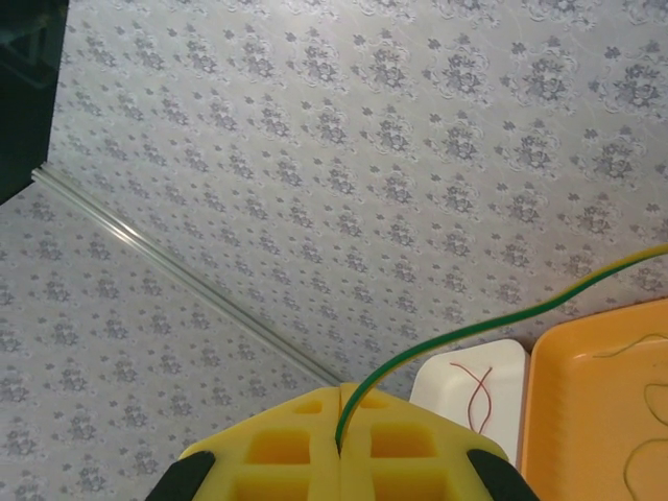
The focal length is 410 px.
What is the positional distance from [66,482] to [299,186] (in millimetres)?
628

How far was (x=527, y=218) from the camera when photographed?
0.557 meters

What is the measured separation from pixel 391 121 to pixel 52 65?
11.317ft

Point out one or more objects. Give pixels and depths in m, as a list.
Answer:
- clipped orange tray (569, 418): 0.614 m

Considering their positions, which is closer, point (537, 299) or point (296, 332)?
point (537, 299)

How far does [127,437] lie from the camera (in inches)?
29.51

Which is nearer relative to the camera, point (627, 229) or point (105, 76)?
point (627, 229)

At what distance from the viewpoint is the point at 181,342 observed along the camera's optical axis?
34.56 inches

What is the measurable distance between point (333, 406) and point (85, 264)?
2.981 ft

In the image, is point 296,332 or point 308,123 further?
point 296,332

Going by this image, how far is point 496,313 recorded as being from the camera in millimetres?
706

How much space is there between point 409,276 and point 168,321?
0.532 meters

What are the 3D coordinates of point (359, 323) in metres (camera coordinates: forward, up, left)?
(0.863, -0.152, -0.051)

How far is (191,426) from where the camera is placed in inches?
32.35

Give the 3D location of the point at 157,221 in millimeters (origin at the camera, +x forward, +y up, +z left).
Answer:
(853, 61, 374)

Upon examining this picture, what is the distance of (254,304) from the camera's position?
95.4 centimetres

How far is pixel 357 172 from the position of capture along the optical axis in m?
0.599

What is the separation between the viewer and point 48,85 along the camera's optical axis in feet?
9.872
